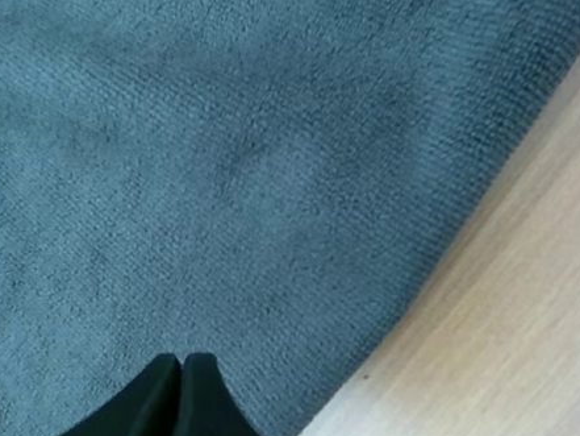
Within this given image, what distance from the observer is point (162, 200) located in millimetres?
168

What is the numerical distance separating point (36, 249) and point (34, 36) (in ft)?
0.256

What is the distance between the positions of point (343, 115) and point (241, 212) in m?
0.043

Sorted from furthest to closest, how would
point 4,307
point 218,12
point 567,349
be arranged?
point 4,307 → point 218,12 → point 567,349

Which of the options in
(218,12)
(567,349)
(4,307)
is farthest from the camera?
(4,307)

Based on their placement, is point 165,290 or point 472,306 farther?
point 165,290

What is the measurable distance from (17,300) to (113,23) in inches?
4.27

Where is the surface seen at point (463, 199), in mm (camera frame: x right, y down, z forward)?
(45, -5, 136)

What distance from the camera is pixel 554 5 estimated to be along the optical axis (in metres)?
0.128

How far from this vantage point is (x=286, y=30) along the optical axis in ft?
0.520

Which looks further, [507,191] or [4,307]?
[4,307]

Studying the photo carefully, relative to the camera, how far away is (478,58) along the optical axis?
5.36 inches

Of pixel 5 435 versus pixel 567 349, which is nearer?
pixel 567 349

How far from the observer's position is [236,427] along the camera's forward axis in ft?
0.253

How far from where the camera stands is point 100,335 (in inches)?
6.85

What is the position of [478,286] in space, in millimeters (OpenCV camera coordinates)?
(52, 19, 147)

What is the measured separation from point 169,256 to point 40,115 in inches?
2.83

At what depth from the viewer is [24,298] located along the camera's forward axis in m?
0.184

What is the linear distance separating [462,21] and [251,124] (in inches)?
2.55

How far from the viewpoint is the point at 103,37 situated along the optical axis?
17.3 centimetres

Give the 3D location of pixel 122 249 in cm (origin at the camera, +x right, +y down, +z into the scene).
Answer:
(-5.8, 1.1, 17.2)

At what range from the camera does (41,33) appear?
179mm

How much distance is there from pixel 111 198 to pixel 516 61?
12.9 centimetres
